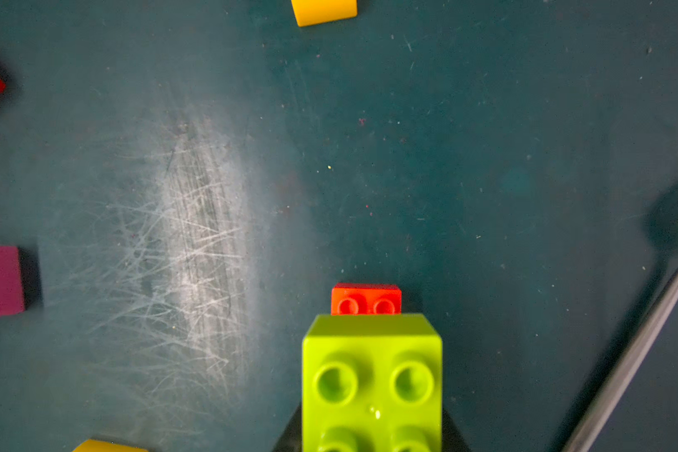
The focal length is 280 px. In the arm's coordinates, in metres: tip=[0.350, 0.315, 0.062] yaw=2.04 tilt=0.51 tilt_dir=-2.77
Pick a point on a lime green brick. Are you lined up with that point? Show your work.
Lime green brick: at (371, 357)
Going straight down, the gripper lands at: (363, 405)
Error right in the picture ~ 0.000 m
Error up in the picture ~ 0.025 m
Picture right, in the arm's axes = (cos(yaw), sin(yaw)) = (cos(2.04), sin(2.04)) = (-0.452, 0.892)
Picture up, in the arm's axes = (-sin(yaw), cos(yaw)) = (-0.892, -0.452)
Move = error right * picture right + error up * picture up = 0.000 * (-0.452, 0.892) + 0.025 * (-0.892, -0.452) = (-0.022, -0.011) m
New position = tip + move = (0.350, 0.315) + (-0.022, -0.011) = (0.328, 0.304) m
Distance to move = sqrt((-0.022)**2 + (-0.011)**2) = 0.025 m
Lined up (within 0.02 m)? 0.025 >= 0.02, so no
